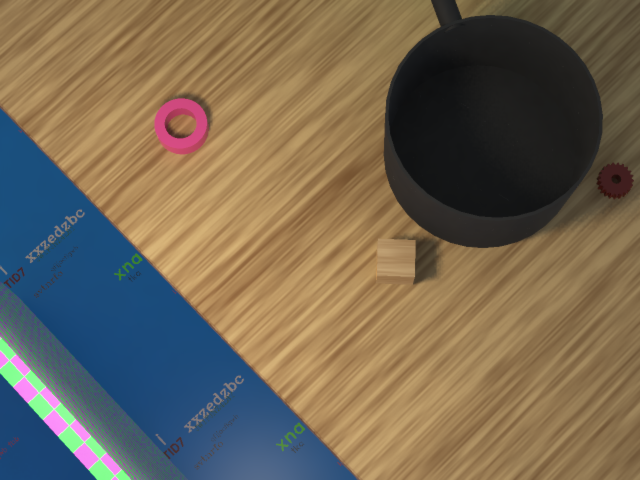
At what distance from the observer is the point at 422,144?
1.313 meters

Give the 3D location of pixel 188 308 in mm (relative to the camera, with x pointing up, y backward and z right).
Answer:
(-114, -2169, -218)

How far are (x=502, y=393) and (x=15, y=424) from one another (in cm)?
110.9

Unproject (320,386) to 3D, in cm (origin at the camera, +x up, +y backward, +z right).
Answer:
(-14.1, -125.8, 0.0)

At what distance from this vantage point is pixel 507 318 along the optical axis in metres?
1.273

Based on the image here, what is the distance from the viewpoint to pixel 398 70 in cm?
121.4

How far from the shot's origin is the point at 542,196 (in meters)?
1.298

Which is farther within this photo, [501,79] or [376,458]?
[501,79]

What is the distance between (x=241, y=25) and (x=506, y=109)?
0.285m

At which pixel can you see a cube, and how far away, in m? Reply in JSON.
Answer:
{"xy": [395, 261], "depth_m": 1.251}

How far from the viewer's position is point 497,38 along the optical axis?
1268 millimetres

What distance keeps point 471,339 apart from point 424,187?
158 millimetres

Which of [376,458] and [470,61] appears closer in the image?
[376,458]

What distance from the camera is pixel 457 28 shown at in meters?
1.235

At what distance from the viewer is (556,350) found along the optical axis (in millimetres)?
1265

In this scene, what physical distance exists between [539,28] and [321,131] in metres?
0.243

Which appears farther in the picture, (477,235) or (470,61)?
(470,61)

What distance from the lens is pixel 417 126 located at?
131.8cm
